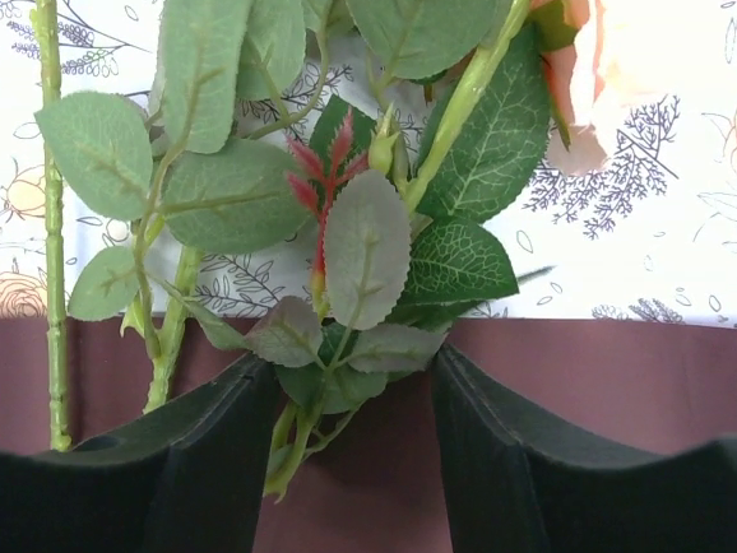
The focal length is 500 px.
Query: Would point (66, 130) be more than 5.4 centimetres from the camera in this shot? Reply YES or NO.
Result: YES.
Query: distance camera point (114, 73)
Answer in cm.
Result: Roughly 15.7 centimetres from the viewpoint.
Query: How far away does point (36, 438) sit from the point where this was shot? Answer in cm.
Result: About 16.1 centimetres.
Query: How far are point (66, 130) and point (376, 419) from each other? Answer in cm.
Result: Just about 12.2 centimetres.
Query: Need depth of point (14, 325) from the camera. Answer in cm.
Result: Maybe 15.9 centimetres.
